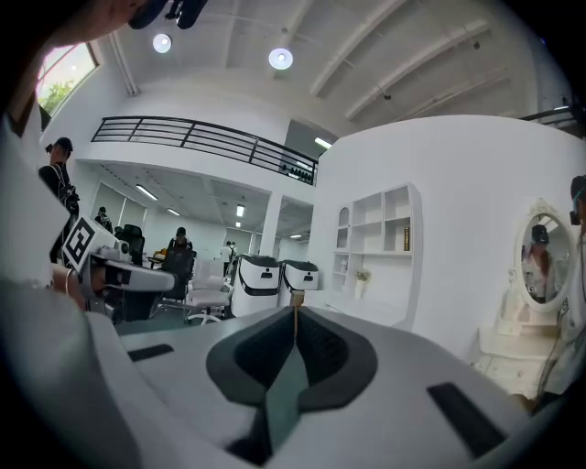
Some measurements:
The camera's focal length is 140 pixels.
(1) How far away does pixel (x=311, y=276) sit from the point where this was shot in m?
Solution: 2.10
(2) Estimate the distance from the camera to pixel (x=305, y=124). In m, please.
Solution: 3.60
(3) what depth is pixel (x=335, y=127) at
In m, please.
Solution: 3.85
(4) How far is pixel (x=275, y=284) from me, looking through this camera in m?
Solution: 1.89
(5) Depth ordering question: pixel (x=313, y=177) in front of pixel (x=222, y=273) relative to the camera?
Solution: No
(6) camera to pixel (x=352, y=287) distance pls
In m, please.
Solution: 1.51
